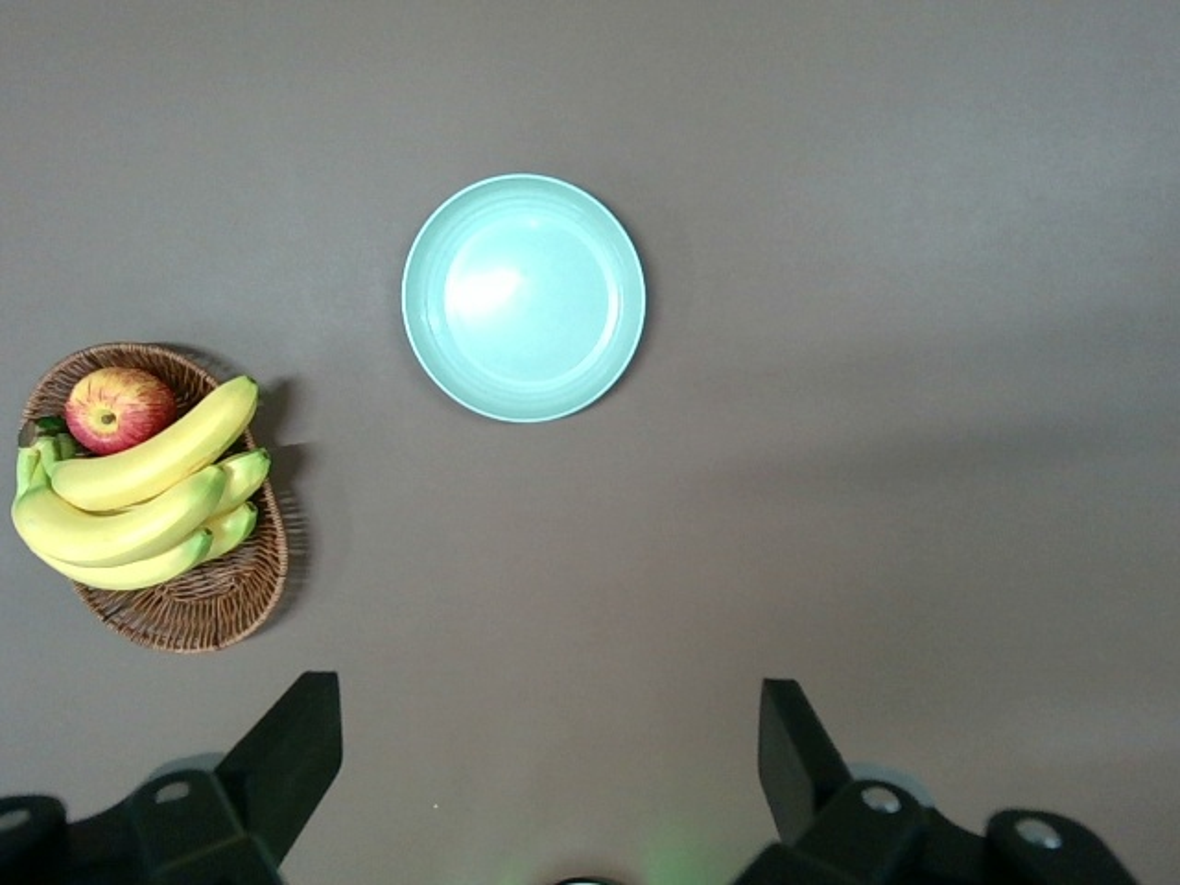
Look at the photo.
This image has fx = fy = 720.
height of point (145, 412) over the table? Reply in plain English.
Its height is 0.064 m.

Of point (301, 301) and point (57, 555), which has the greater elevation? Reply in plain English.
Point (57, 555) is higher.

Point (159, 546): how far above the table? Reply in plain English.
Its height is 0.093 m.

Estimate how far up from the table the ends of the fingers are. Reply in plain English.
The tips are 0.467 m up.

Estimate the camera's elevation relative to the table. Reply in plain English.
The camera is at 0.616 m.

